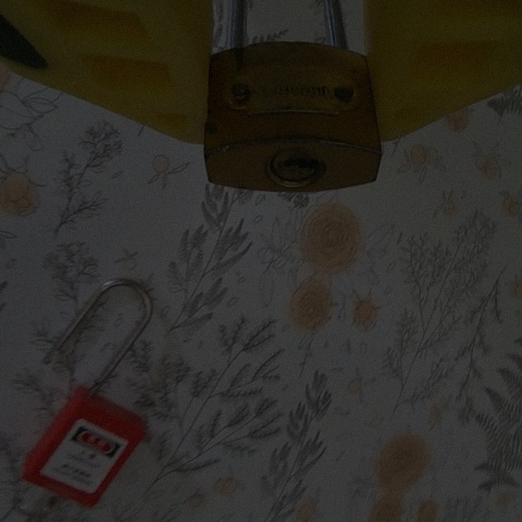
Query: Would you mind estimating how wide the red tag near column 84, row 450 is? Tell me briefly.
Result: About 4.0 cm, judging by the image.
